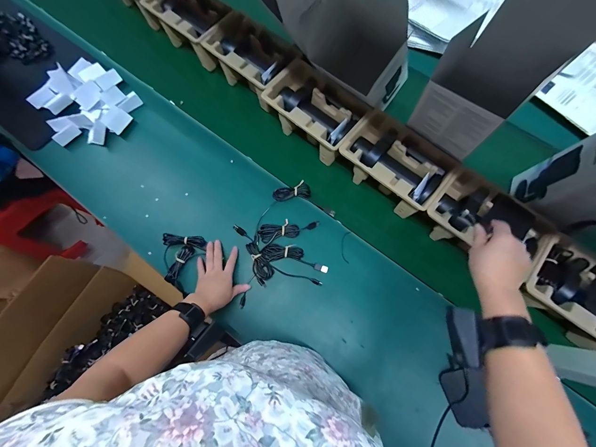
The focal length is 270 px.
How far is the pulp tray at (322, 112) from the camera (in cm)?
67.6
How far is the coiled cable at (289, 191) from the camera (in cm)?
66.6
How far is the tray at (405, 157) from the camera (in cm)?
63.6
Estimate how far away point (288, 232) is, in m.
0.637
